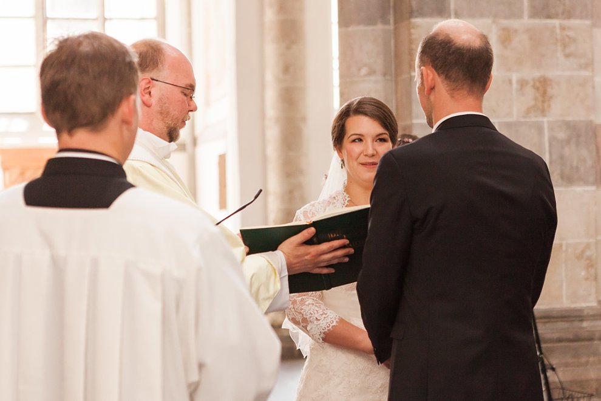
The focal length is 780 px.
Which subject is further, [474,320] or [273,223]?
[273,223]

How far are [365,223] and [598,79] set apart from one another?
412 centimetres

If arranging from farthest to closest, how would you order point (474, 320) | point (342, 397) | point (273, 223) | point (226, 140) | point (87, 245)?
point (226, 140) → point (273, 223) → point (342, 397) → point (474, 320) → point (87, 245)

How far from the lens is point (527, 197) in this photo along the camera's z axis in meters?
2.47

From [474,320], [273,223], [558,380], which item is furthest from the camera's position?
[273,223]

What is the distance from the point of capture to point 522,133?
5285 millimetres

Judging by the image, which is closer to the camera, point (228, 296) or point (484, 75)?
point (228, 296)

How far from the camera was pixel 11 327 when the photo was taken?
5.98 ft

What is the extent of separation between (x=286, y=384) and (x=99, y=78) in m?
6.10

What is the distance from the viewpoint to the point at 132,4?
15.2m

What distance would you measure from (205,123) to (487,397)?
38.7 ft

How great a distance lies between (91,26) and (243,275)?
46.7 feet

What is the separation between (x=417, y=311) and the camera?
8.20 feet

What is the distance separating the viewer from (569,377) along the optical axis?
208 inches

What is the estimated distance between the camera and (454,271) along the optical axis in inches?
96.0

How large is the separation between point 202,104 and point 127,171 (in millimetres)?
11626

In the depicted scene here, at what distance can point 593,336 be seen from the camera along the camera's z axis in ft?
17.6

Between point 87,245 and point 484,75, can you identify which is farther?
point 484,75

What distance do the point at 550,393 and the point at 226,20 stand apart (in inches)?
263

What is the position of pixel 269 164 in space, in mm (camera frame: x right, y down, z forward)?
(-367, -425, 9336)

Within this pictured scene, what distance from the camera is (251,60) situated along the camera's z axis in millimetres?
9398

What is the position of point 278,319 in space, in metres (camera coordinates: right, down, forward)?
(-0.26, 1.37, 9.02)

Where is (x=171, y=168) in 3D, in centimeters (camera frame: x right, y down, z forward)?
(-47, -12, 287)
